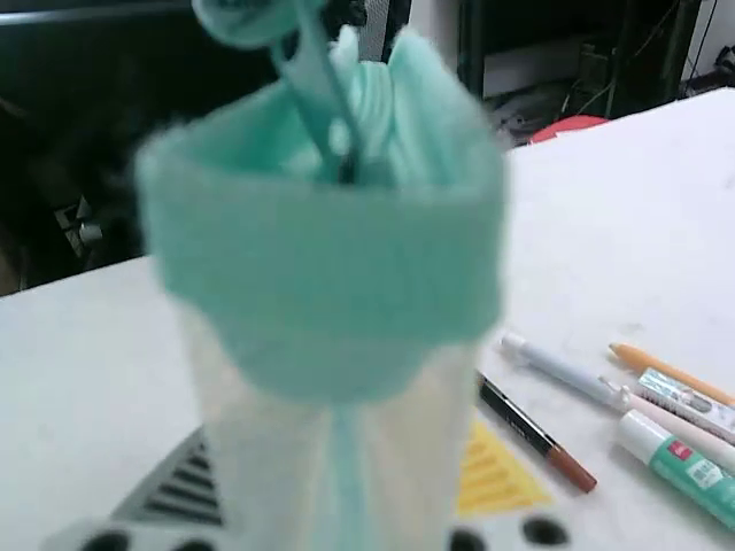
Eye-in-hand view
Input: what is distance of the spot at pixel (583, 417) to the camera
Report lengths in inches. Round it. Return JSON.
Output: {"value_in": 11}
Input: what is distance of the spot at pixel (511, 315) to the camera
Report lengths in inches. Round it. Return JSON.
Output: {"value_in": 14}
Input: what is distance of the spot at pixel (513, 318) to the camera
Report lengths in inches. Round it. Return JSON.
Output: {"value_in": 14}
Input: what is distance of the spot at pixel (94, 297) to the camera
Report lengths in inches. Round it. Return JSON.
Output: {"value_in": 17}
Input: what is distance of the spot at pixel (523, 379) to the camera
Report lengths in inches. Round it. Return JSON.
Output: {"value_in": 12}
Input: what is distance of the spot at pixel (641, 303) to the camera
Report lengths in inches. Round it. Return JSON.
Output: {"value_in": 14}
